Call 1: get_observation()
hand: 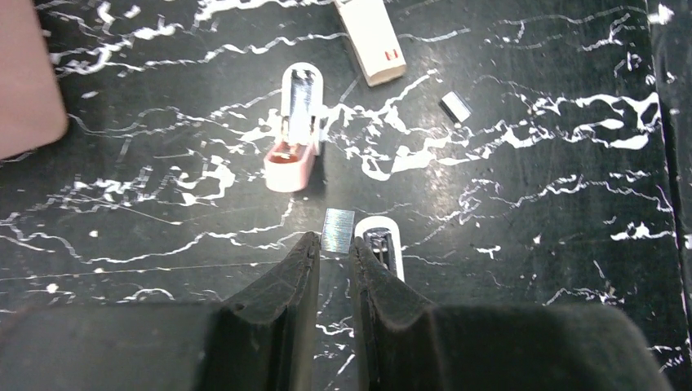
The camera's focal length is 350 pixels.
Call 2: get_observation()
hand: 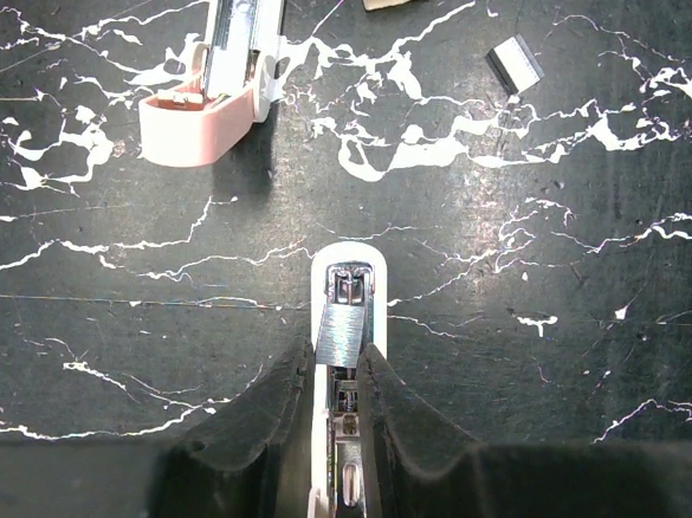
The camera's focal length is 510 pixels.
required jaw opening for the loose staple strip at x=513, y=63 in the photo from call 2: 0.017 metres
